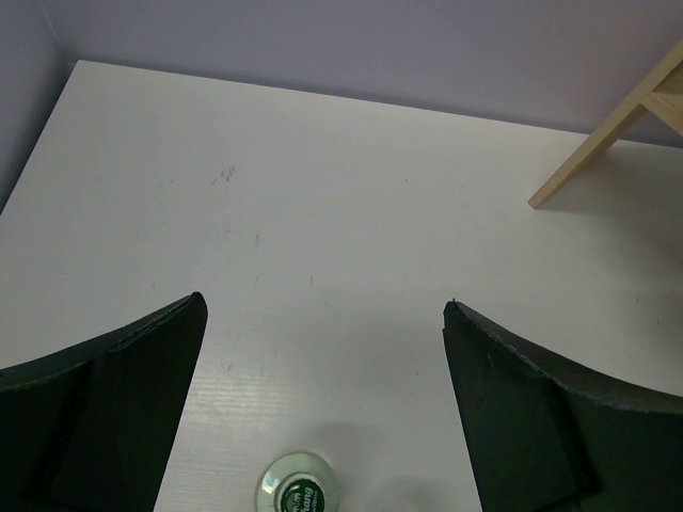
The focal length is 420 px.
Input: Do we move right or left to line up with the green bottle @ (300,482)? Return JSON.
Output: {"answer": "left"}
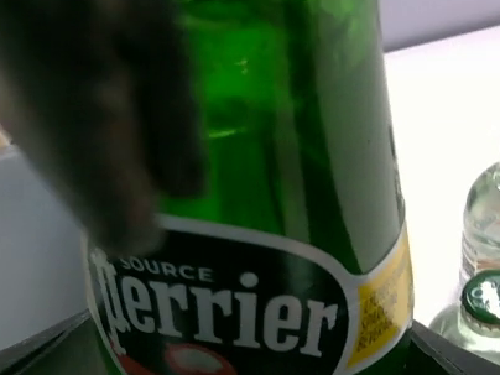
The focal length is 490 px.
Input: Do we move right or left to line up with the green cap @ (494,298)? Return JSON.
Output: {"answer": "right"}
